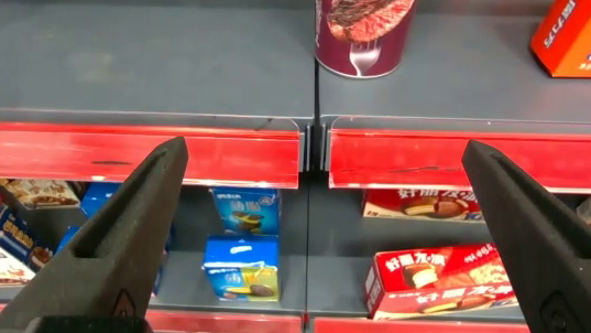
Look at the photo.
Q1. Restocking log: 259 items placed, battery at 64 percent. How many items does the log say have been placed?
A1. The log says 259 items have been placed.

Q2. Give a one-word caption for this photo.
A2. Shelves

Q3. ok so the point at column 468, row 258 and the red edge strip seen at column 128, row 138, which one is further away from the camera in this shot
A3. The point at column 468, row 258

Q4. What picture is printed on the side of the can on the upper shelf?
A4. Meat and a fork

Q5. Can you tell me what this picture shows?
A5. Two dark gripper fingers point toward grey store shelves with red edges, which hold a can and various packaged foods in boxes.

